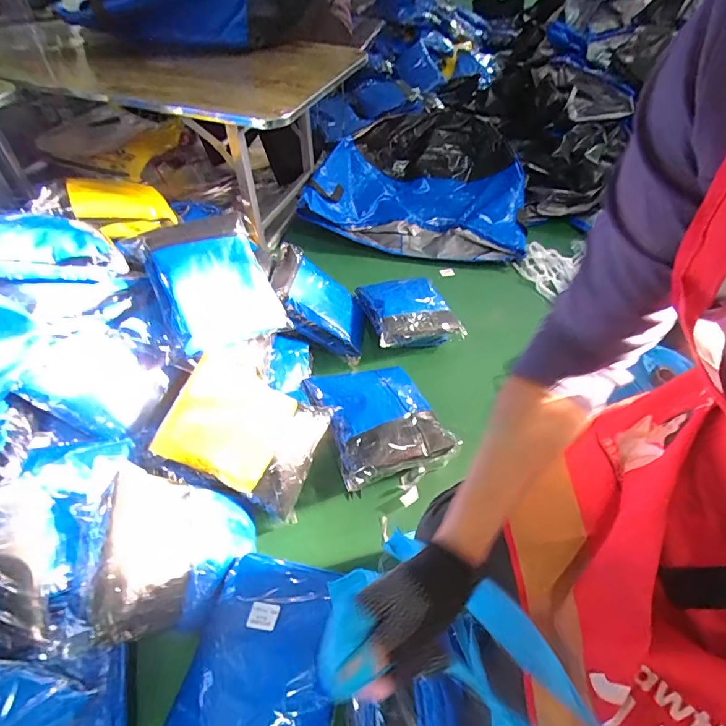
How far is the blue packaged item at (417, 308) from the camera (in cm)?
107.1
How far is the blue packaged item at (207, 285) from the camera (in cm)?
82.5
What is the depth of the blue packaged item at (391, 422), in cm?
85.3
